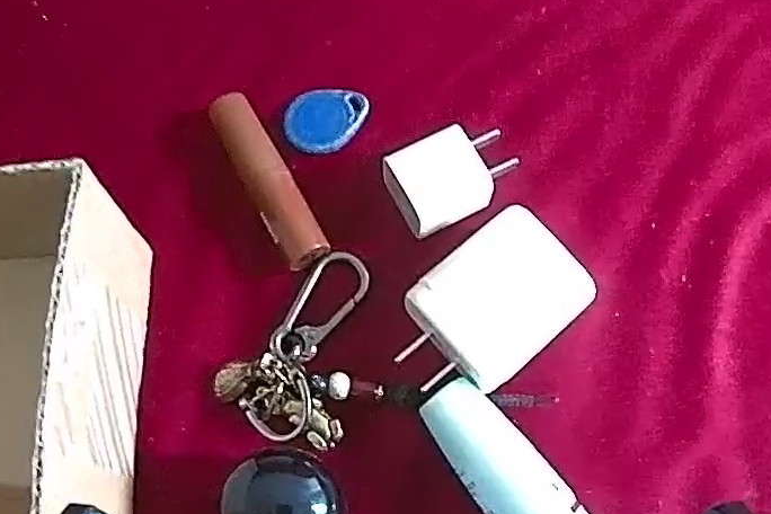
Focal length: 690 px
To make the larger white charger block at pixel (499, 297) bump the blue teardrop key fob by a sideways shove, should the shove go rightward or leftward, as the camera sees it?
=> leftward
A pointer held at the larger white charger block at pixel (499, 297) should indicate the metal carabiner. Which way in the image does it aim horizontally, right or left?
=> left
